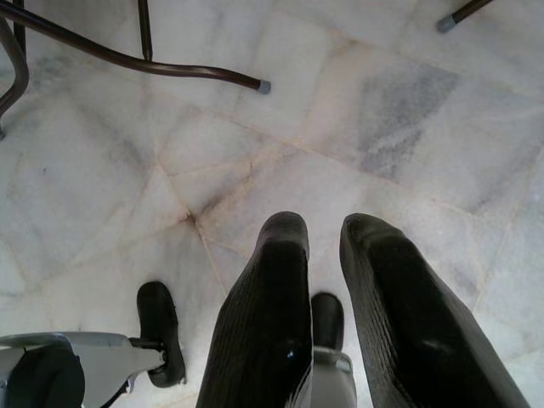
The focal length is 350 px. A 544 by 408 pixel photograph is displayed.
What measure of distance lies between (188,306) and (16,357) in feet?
1.238

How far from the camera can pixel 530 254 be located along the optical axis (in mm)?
610

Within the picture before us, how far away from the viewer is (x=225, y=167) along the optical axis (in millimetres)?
705

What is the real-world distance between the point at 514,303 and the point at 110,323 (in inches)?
30.05

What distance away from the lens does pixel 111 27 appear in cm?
79.7

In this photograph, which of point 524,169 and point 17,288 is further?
point 17,288

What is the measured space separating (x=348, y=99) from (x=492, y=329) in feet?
1.634

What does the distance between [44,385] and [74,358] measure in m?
0.040

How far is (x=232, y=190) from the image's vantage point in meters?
0.696

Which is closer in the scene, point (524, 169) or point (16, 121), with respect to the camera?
point (524, 169)

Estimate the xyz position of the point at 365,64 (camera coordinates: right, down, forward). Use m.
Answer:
(0.189, -0.281, 0.698)

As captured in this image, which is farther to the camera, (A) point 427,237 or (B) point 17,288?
(B) point 17,288

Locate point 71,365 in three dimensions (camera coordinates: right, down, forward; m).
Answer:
(-0.202, 0.163, 0.343)

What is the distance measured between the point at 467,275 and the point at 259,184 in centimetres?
41.9

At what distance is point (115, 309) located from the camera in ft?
2.280

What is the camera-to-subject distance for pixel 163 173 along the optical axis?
0.721 meters

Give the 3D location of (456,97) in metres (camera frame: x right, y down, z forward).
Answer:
(0.357, -0.204, 0.665)

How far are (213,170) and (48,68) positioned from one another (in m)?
0.491

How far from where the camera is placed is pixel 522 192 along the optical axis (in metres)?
0.626

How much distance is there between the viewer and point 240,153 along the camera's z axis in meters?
0.705

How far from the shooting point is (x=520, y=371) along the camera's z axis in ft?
1.938
